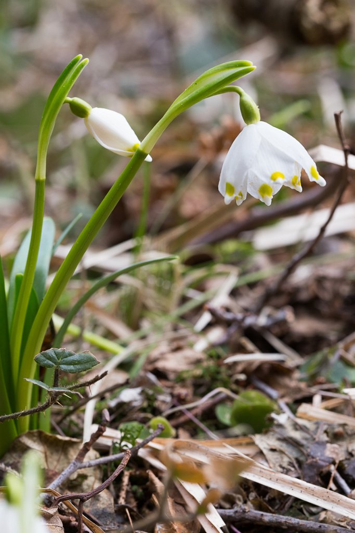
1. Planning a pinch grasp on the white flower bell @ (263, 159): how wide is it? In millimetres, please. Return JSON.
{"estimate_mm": 28}
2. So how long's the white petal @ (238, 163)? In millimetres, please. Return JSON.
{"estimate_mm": 21}
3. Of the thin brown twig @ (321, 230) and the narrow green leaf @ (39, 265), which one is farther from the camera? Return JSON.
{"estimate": "thin brown twig"}
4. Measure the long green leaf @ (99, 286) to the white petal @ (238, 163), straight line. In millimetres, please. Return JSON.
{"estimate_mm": 51}
